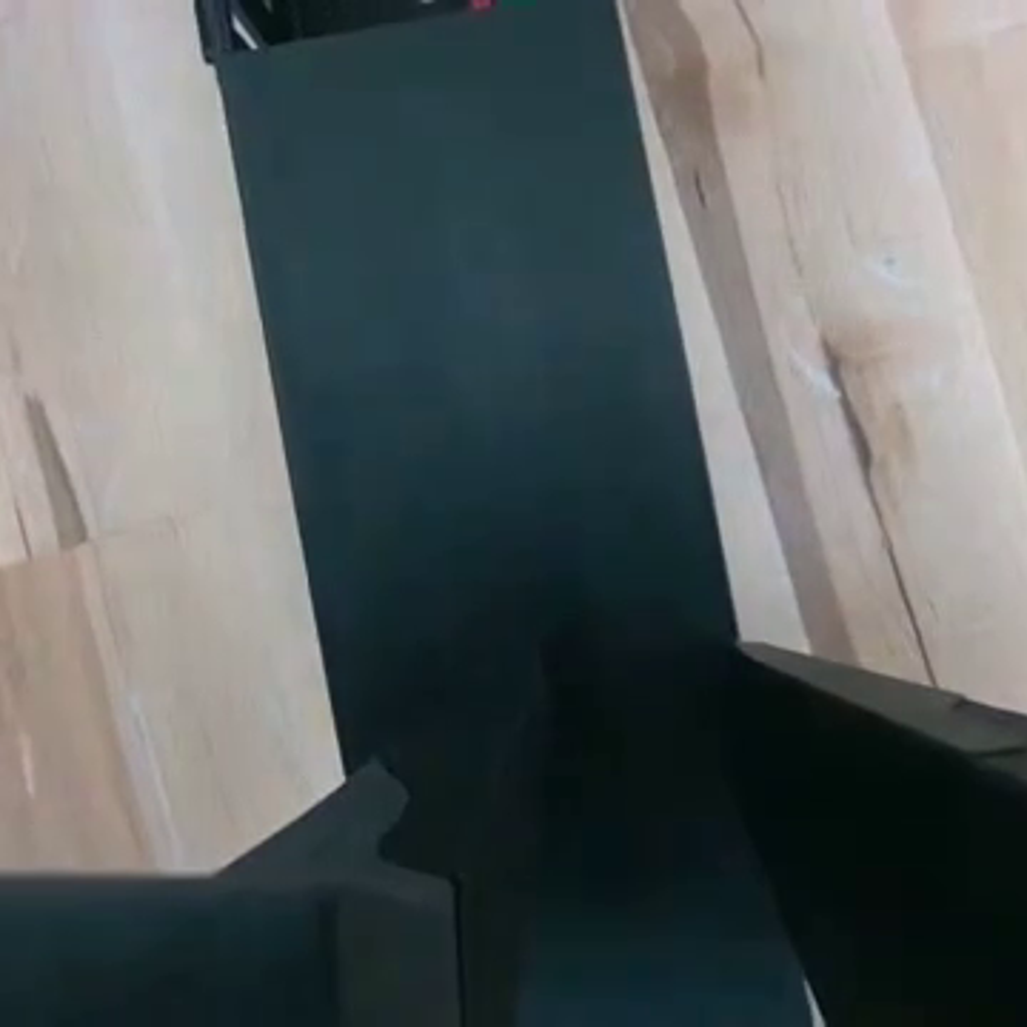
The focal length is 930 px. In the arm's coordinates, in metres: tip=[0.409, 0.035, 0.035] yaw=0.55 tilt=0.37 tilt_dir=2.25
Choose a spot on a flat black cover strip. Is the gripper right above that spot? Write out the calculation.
Flat black cover strip: pixel (480, 429)
Where the gripper would land: (627, 678)
Error right in the picture ≈ -0.018 m
Error up in the picture ≈ 0.028 m
Picture right, in the arm's axes = (cos(yaw), sin(yaw)) = (cos(0.55), sin(0.55)) = (0.853, 0.523)
Picture up, in the arm's axes = (-sin(yaw), cos(yaw)) = (-0.523, 0.853)
Move = error right · picture right + error up · picture up = -0.018 · (0.853, 0.523) + 0.028 · (-0.523, 0.853) = (-0.030, 0.014) m
New position = tip + move = (0.409, 0.035) + (-0.030, 0.014) = (0.379, 0.049) m
Distance to move = √((-0.030)² + 0.014²) = 0.033 m
Lined up (within 0.02 m)? 0.033 ≥ 0.02, so no
